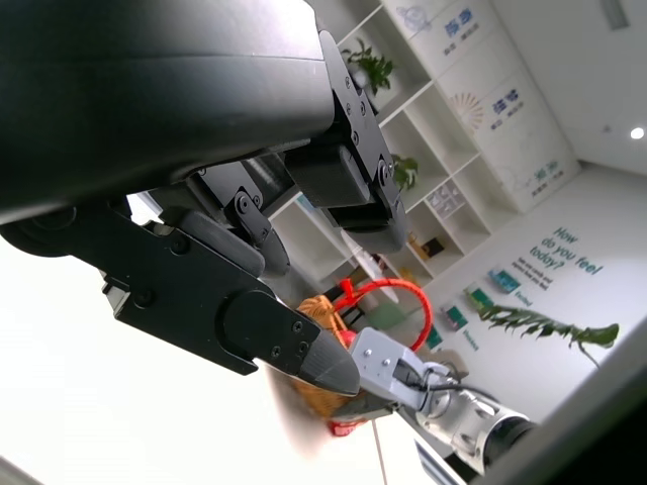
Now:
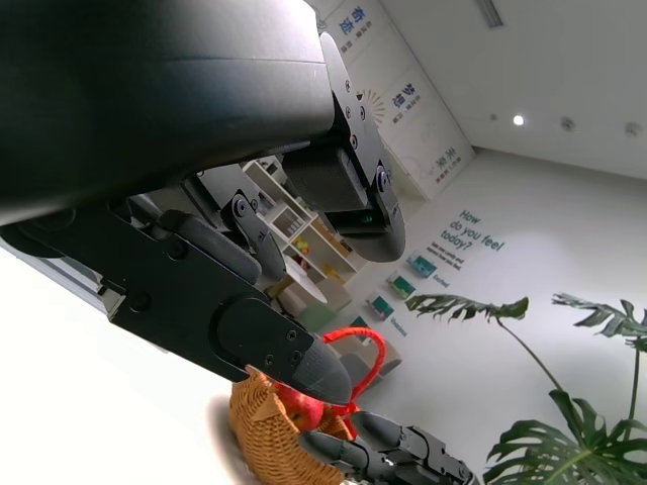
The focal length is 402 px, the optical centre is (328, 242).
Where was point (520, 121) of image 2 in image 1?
[639, 134]
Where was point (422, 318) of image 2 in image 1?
[494, 331]
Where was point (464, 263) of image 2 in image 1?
[552, 283]
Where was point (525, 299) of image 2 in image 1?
[614, 326]
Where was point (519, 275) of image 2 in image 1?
[615, 303]
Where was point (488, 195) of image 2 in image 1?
[590, 214]
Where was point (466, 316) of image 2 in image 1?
[542, 334]
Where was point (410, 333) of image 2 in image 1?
[482, 347]
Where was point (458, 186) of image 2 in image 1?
[556, 201]
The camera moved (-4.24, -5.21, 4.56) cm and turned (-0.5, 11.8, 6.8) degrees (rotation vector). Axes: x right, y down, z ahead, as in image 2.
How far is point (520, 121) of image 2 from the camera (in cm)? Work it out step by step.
Same point in image 1: (639, 134)
Lens distortion: small
Without the rotation = (639, 134) rotated by (0.5, -11.8, -6.8) degrees = (511, 116)
Parallax in x = 511 - 520 = -9 px, too small to triangulate
Depth by eye ≈ 320.2 cm
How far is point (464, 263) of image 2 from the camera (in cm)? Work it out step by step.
Same point in image 1: (552, 283)
Lens distortion: small
Without the rotation = (552, 283) rotated by (0.5, -11.8, -6.8) degrees = (456, 256)
Parallax in x = 456 - 464 = -8 px, too small to triangulate
Depth by eye ≈ 333.1 cm
